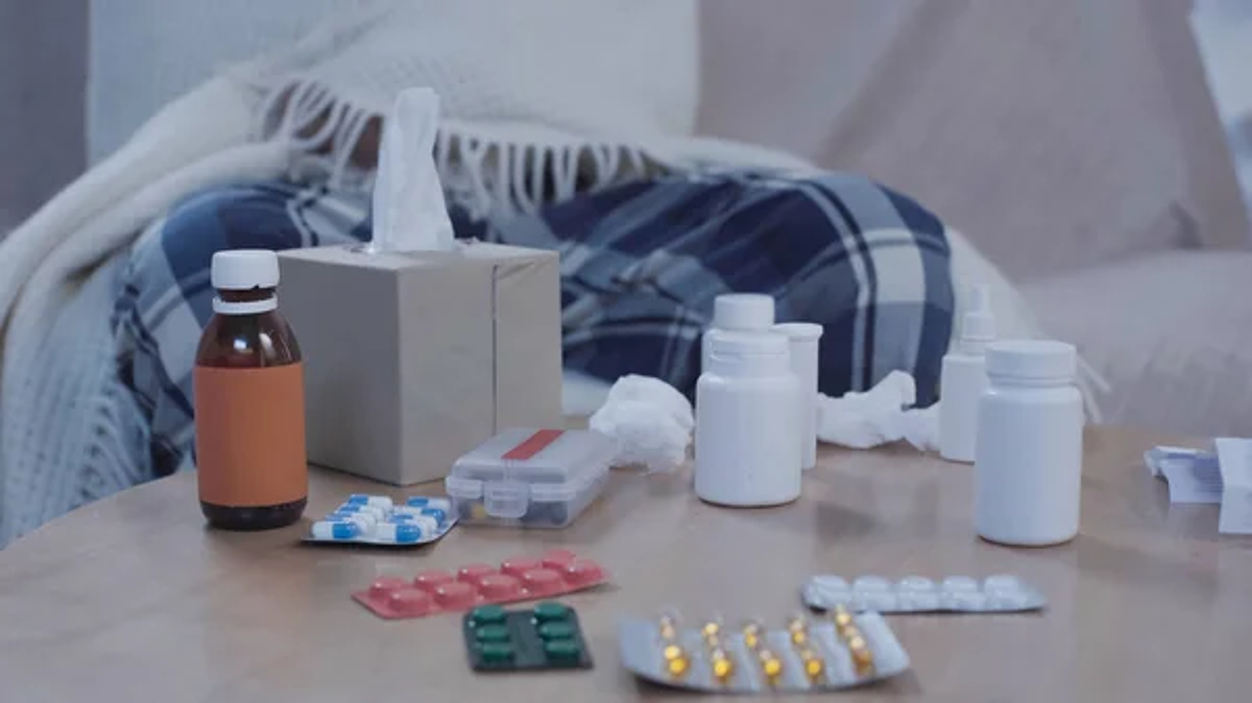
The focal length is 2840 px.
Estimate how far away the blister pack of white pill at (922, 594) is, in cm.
128.7
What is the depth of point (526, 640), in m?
1.237
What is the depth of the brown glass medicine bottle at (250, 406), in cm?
139.5
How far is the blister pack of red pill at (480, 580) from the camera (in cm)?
130.1
